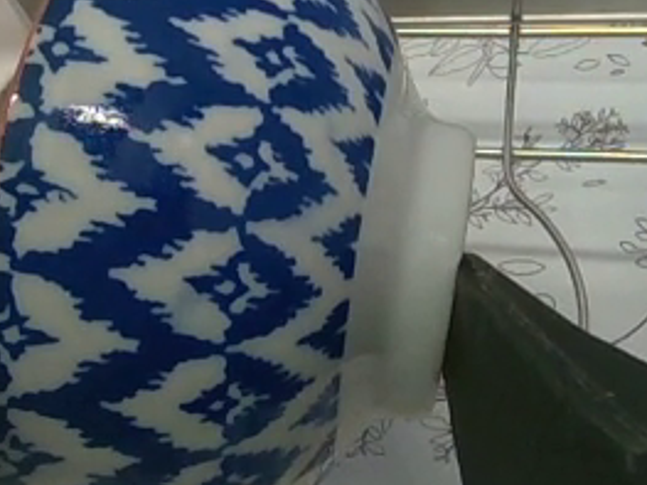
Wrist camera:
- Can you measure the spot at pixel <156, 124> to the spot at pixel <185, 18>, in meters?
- Around 0.016 metres.
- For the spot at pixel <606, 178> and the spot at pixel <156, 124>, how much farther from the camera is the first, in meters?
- Around 0.148 metres.
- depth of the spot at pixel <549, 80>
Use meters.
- Around 0.281 metres.
